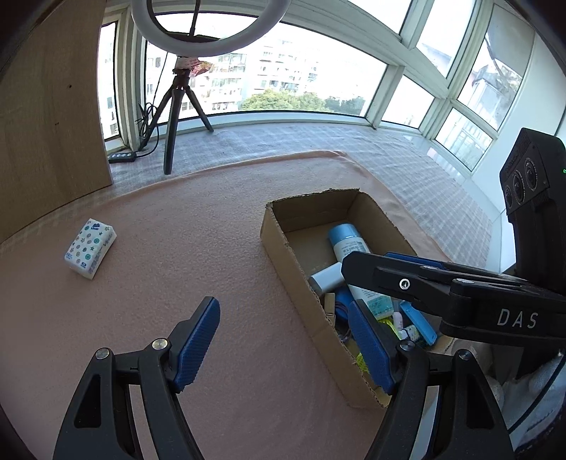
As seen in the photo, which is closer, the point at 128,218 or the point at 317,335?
the point at 317,335

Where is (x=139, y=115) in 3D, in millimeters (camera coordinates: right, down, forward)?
(-294, -255, 315)

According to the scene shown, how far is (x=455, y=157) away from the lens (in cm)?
106.5

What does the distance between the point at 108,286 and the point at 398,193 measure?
2.002 ft

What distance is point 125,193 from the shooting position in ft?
0.934

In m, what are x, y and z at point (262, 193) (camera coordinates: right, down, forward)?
(-0.036, -0.080, 0.358)

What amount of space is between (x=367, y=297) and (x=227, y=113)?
555mm

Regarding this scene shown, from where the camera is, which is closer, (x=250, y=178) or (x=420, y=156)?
(x=250, y=178)

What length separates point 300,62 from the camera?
1.569 feet

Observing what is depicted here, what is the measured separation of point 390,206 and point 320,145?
0.249 meters

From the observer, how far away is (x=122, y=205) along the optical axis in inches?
10.86

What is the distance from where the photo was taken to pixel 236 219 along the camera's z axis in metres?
0.311

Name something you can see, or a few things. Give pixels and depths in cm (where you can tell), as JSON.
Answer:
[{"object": "pink cloth-covered counter", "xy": [212, 230], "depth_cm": 28.9}, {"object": "white star-printed tissue pack", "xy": [90, 248]}, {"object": "open brown cardboard box", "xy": [279, 248], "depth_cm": 23.8}]

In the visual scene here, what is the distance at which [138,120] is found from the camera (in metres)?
0.316

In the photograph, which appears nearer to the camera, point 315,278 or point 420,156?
point 315,278

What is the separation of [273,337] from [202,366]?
0.278ft

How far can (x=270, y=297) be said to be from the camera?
0.250m

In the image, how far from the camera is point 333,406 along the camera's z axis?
0.182 meters
